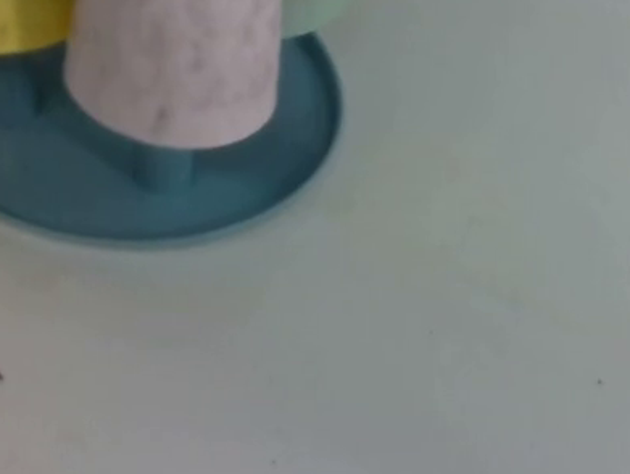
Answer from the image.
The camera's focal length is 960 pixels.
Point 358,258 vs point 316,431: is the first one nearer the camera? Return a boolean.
False
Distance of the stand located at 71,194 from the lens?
40.8 centimeters
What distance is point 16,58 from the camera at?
43.2 centimeters
